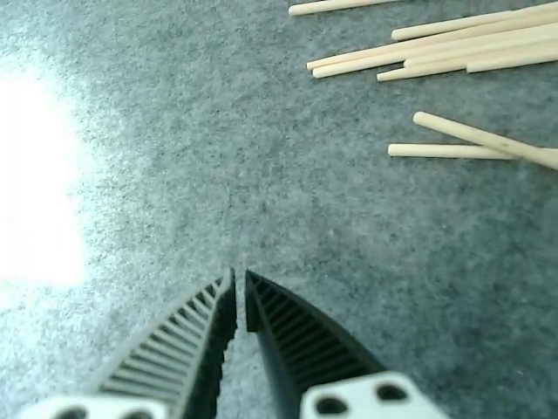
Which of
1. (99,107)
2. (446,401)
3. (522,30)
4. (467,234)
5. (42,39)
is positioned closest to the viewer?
(446,401)

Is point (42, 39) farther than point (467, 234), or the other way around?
point (42, 39)

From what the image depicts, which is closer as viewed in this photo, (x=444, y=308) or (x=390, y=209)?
(x=444, y=308)

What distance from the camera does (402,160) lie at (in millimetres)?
181

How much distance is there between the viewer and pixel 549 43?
177 millimetres

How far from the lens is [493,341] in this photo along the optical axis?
0.142 metres

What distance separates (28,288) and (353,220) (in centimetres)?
17.8

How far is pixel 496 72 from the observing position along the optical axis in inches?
7.26

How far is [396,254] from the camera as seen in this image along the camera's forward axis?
165mm

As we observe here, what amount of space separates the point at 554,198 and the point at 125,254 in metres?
0.197

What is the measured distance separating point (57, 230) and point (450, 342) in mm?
209

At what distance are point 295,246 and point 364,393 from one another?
4.21 inches

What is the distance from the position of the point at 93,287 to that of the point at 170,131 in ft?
0.315

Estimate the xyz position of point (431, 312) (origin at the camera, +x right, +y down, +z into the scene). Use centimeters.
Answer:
(5.9, 3.9, 15.2)

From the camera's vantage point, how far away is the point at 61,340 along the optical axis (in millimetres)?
196

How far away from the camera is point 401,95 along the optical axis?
195mm

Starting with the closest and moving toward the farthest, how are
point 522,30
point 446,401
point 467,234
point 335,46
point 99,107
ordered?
point 446,401 < point 467,234 < point 522,30 < point 335,46 < point 99,107

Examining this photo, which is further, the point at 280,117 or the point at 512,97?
the point at 280,117

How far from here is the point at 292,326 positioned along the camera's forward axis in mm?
101

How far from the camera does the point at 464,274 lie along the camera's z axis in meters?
0.154

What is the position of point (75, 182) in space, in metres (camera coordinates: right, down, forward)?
(-0.121, -0.017, 0.238)

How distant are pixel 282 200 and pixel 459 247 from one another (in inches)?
3.17

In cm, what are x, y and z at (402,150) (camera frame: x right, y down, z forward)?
(5.7, -2.7, 17.9)
